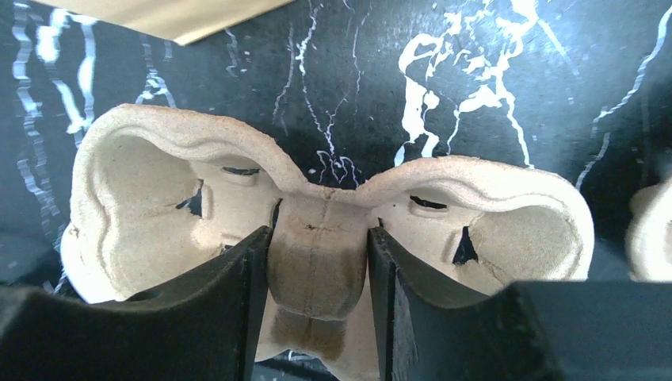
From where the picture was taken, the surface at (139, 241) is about 15.9 centimeters away.
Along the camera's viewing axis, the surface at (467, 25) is 16.0 centimeters out.
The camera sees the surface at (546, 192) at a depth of 12.2 centimeters.
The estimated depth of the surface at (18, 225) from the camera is 25.2 centimeters.
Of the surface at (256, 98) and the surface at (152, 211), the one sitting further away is the surface at (256, 98).
